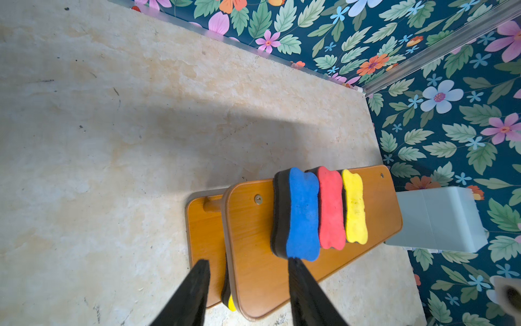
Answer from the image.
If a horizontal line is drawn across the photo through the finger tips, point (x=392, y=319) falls below it.
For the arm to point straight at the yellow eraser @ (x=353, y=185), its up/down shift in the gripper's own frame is 2cm down.
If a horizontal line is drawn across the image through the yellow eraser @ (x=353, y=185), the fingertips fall below it.
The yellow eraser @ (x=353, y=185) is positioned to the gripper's right.
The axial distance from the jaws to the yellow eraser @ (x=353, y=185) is 11cm.
